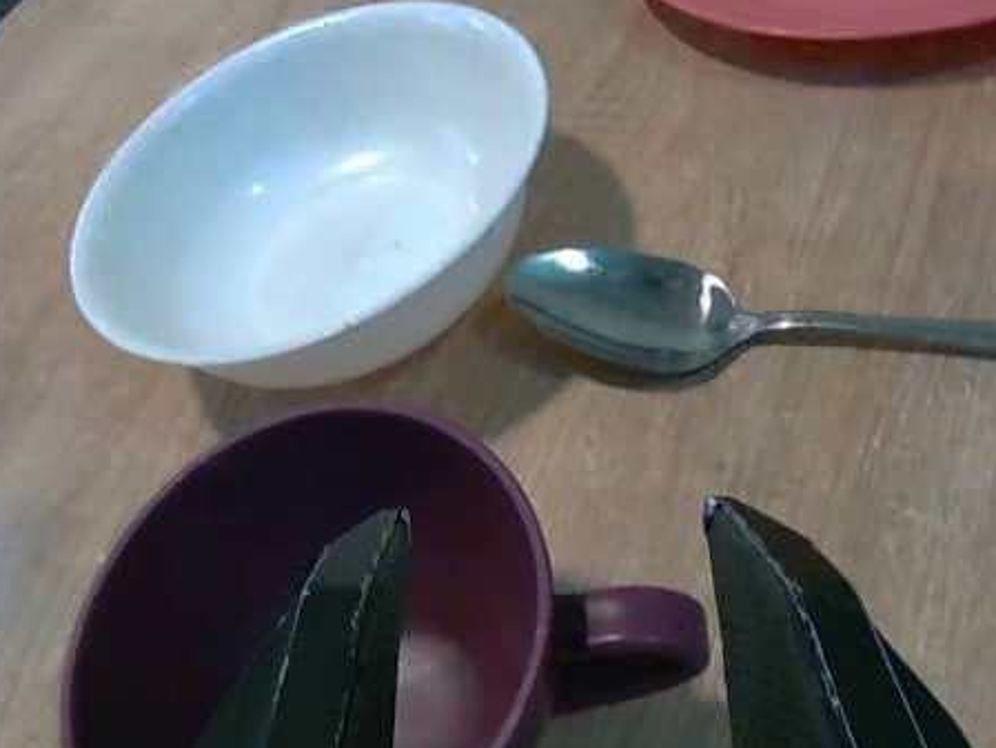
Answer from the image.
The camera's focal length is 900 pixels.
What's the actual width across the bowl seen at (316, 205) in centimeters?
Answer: Maybe 14.5 cm.
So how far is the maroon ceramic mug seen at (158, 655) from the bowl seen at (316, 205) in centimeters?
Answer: About 18.4 cm.
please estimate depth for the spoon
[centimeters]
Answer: Depth: 24.7 cm.
